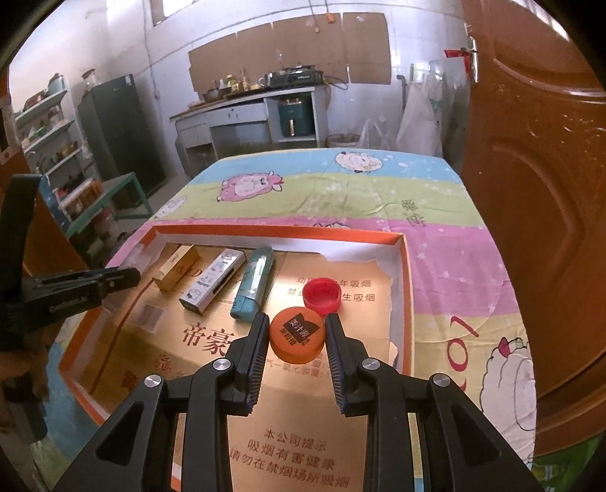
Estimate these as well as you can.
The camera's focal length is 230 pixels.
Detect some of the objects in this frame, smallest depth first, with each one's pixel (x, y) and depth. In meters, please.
1. cardboard box: [296, 438], 0.115 m
2. teal plastic packet: [248, 301], 0.181 m
3. red bottle cap: [322, 295], 0.182 m
4. white small box: [205, 287], 0.200 m
5. yellow small box: [167, 276], 0.215 m
6. white plastic bag: [419, 133], 0.991 m
7. white plastic bag: [372, 136], 1.012 m
8. black gas stove: [299, 76], 1.116 m

